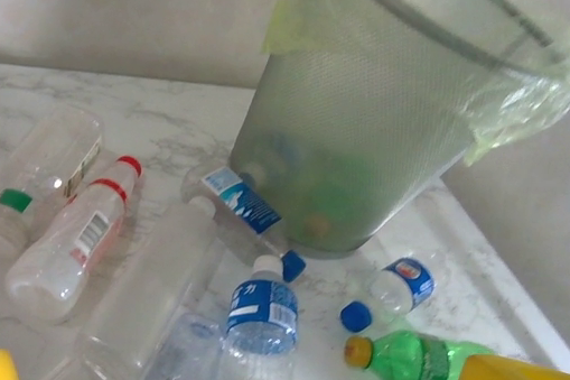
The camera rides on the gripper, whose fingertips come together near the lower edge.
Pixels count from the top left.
How far are the pincers' tips from the liner at (520, 90)? Use a full sentence. From the end effector fingertips to the liner at (520, 90) it is 350 mm.
